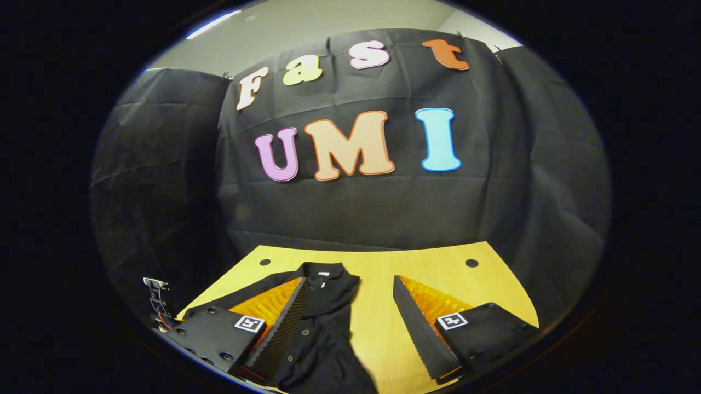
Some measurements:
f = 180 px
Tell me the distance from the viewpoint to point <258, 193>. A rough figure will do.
33 in
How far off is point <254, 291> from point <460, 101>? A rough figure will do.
44 in
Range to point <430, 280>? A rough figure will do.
19 in
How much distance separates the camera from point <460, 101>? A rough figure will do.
19 in
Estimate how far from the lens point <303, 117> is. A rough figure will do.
27 in
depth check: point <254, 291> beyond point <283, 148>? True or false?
False
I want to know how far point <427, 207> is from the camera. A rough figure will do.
26 in
